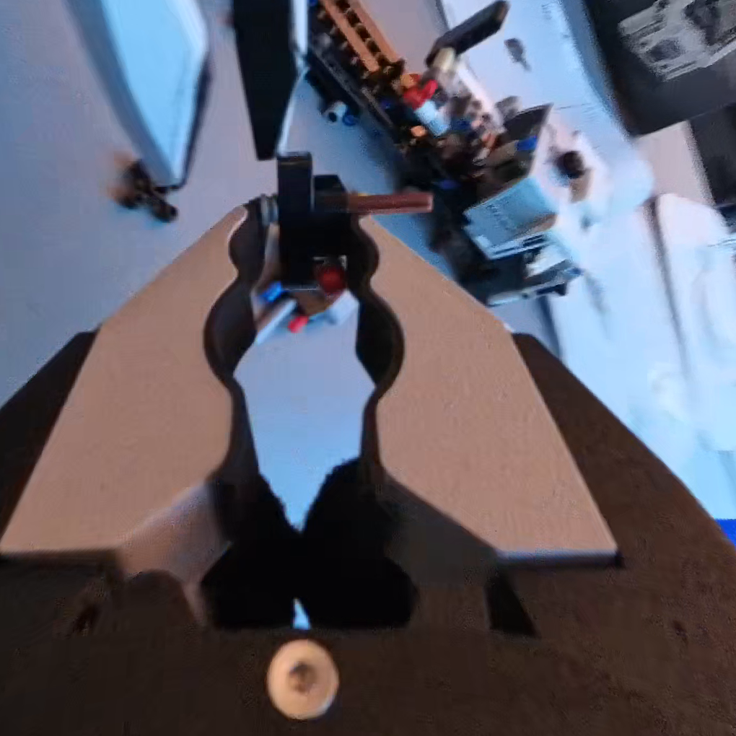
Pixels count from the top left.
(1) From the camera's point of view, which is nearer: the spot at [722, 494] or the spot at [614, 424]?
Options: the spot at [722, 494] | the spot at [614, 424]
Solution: the spot at [614, 424]
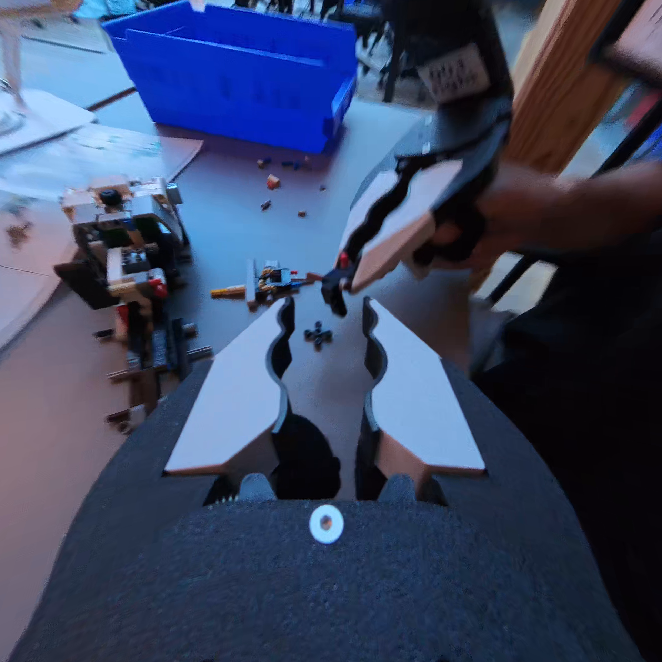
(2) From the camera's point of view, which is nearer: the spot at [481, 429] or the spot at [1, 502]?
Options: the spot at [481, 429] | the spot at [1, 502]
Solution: the spot at [481, 429]
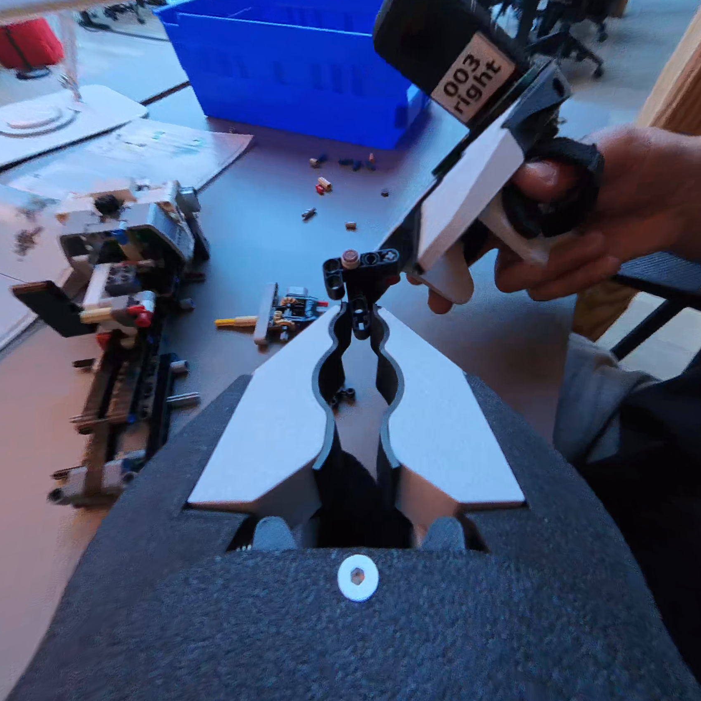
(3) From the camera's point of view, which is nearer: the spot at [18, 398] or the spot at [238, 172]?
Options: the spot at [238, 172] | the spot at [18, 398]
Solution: the spot at [18, 398]
